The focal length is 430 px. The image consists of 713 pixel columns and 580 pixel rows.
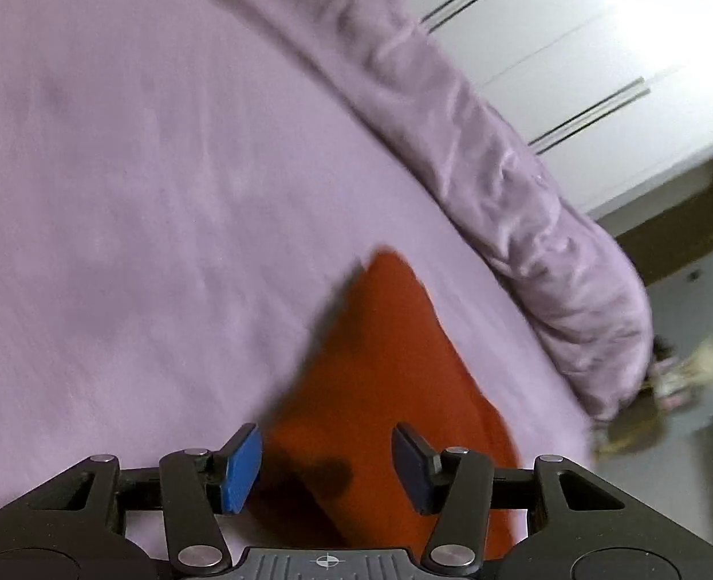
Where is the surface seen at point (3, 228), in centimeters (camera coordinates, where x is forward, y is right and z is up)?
(15.6, -17.2, 3.5)

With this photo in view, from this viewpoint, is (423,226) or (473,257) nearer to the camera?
(423,226)

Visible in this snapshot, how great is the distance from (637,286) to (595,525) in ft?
2.93

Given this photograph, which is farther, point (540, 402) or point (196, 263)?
point (540, 402)

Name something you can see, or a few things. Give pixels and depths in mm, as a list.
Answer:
- purple bed sheet (95,208): 209 mm
- bunched purple duvet (525,191): 693 mm
- small rust-red garment (382,363): 272 mm

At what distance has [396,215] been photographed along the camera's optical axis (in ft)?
1.72

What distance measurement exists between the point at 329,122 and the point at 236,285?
0.33 meters

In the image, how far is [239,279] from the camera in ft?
0.90

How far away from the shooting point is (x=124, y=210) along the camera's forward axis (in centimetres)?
22.5

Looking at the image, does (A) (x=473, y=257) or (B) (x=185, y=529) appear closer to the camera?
(B) (x=185, y=529)

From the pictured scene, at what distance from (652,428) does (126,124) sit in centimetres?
259.4

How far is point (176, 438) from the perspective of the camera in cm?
18.2

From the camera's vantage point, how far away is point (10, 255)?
0.15 meters

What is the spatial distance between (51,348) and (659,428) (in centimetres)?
259.5

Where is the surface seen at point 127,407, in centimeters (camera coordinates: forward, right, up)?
(17.1, -10.5, -5.2)

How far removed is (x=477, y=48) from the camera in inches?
70.93

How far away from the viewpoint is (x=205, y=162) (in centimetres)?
30.4

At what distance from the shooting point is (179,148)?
0.944ft
